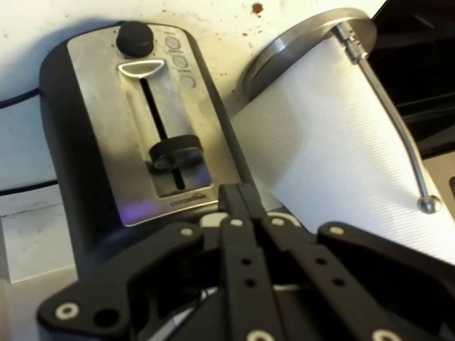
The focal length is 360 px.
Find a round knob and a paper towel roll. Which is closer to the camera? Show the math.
Round knob: at (135, 38), depth ≈ 26.9 cm
Paper towel roll: at (328, 145), depth ≈ 38.0 cm
Compare the depths: 26.9 < 38.0
Closer: round knob
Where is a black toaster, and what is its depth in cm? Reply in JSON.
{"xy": [67, 131], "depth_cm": 26.8}
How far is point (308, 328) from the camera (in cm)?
8.2
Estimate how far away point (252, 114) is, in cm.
45.1
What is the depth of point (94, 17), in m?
0.29
